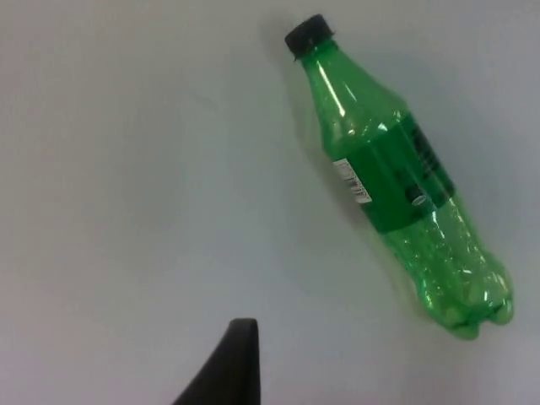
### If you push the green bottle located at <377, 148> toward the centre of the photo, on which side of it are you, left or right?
right

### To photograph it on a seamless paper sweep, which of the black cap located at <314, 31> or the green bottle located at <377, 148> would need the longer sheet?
the green bottle

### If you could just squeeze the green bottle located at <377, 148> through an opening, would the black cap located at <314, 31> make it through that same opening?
yes

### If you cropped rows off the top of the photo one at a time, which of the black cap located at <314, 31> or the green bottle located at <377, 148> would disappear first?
the black cap

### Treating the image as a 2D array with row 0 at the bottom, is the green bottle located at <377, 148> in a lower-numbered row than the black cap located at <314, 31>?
yes

